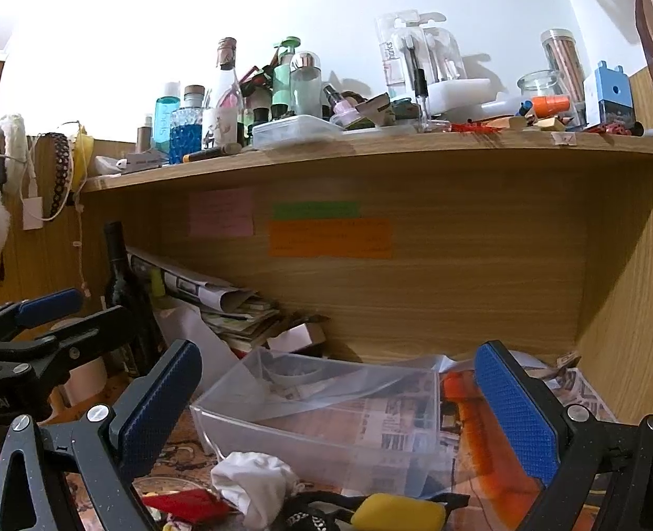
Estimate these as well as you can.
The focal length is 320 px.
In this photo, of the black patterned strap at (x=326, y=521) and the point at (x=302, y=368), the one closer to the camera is the black patterned strap at (x=326, y=521).
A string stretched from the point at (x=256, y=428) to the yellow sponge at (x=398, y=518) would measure 16.3 cm.
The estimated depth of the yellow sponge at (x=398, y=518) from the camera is 17.9 cm.
